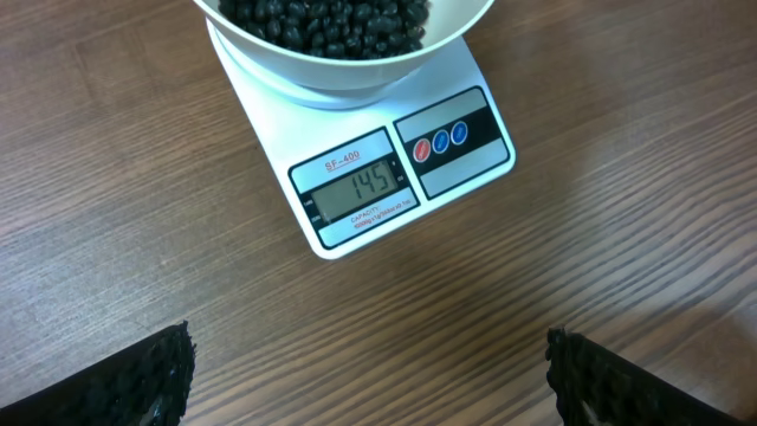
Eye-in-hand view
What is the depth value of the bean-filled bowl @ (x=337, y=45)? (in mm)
205 mm
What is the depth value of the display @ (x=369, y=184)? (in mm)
241 mm
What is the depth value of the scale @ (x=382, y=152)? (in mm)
243 mm
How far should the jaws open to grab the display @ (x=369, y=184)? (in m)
0.021 m
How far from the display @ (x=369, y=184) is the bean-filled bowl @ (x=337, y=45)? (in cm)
8.2 cm
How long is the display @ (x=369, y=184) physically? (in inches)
2.0 in
